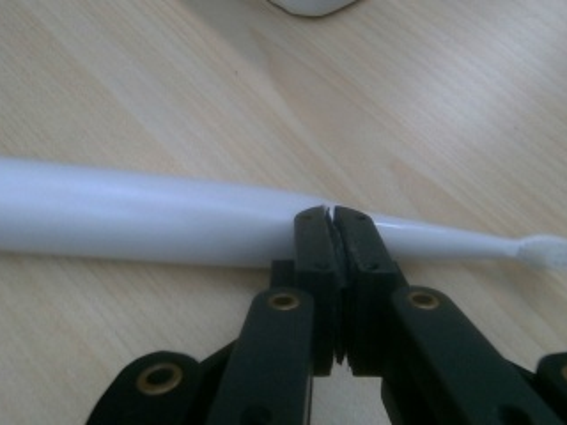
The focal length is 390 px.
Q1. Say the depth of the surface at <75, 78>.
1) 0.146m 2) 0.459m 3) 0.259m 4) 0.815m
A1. 1)

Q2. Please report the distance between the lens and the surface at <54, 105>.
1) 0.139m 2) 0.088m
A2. 1)

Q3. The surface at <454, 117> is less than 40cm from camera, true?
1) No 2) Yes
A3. 2)

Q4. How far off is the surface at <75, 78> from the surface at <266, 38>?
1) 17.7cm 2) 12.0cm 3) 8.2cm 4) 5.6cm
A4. 3)

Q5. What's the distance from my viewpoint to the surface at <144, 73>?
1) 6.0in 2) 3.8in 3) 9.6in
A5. 1)

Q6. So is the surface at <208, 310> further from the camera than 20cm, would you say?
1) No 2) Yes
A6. 1)

